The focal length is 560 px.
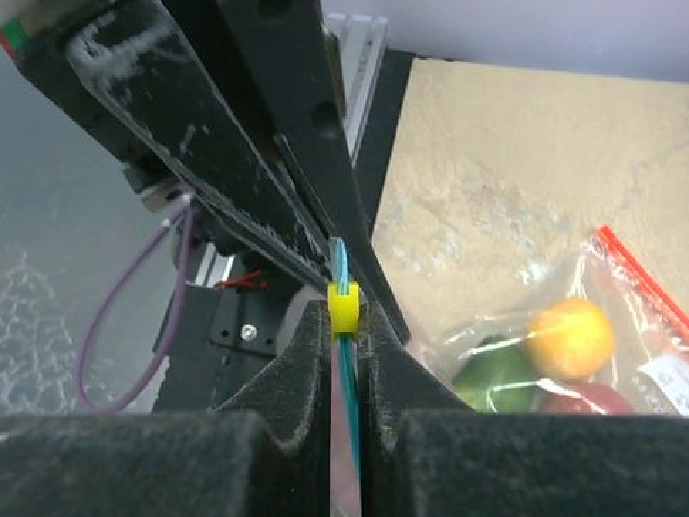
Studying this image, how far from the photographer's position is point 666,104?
21.28 inches

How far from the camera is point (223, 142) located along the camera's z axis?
0.428 ft

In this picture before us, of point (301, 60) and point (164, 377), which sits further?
point (164, 377)

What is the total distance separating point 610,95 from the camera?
1.815ft

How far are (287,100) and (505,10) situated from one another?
0.519m

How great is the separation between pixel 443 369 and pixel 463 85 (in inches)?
12.14

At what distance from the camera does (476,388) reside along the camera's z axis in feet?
1.316

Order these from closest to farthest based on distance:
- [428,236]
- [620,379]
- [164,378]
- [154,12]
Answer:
[154,12] < [620,379] < [164,378] < [428,236]

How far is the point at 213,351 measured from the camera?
0.476 m

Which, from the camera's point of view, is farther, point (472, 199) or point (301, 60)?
point (472, 199)

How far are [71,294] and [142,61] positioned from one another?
1.525 ft

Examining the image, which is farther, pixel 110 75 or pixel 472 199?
pixel 472 199

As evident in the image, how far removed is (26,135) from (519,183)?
20.60 inches

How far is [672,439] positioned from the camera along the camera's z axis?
0.109ft

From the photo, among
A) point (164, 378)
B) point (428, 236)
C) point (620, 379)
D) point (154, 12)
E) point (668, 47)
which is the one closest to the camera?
point (154, 12)

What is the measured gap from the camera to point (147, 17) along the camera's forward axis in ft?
0.350

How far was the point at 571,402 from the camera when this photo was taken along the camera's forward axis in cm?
38.7

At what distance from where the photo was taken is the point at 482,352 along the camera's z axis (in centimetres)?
42.2

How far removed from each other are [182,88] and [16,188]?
553 mm

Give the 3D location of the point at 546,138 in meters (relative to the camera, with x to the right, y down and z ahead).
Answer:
(0.197, -0.117, 0.539)

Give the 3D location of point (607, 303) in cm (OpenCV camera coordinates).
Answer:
(21.8, 3.7, 45.9)

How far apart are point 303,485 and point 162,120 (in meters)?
0.091

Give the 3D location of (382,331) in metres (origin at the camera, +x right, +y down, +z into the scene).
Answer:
(0.008, 0.015, 0.116)
